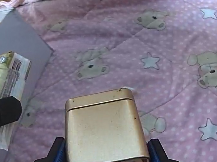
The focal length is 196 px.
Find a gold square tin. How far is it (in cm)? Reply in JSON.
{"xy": [105, 132], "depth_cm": 10.9}
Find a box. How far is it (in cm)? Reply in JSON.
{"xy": [19, 47], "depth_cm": 27.6}
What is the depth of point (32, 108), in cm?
30.7
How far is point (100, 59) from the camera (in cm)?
30.1
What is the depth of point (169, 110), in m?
0.230
